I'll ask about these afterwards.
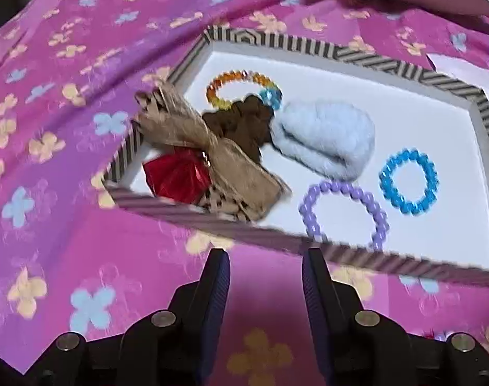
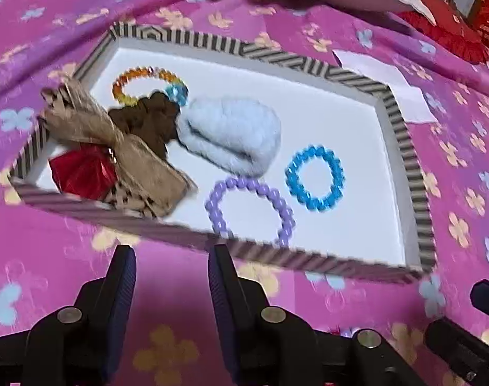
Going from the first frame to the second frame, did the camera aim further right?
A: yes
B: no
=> A
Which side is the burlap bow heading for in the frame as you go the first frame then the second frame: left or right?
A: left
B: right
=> A
